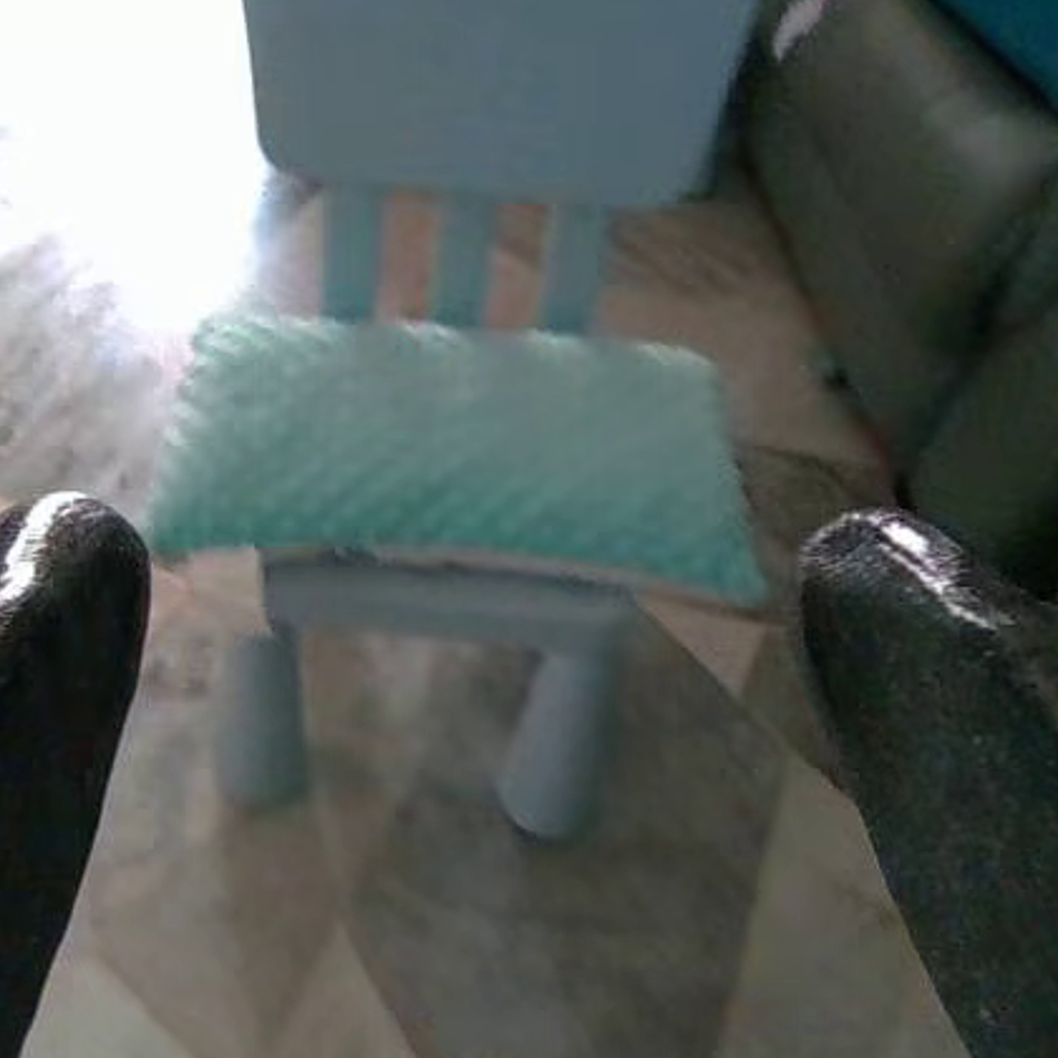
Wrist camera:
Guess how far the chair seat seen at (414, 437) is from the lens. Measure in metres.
0.734 metres
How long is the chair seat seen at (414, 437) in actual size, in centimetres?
41.5 centimetres
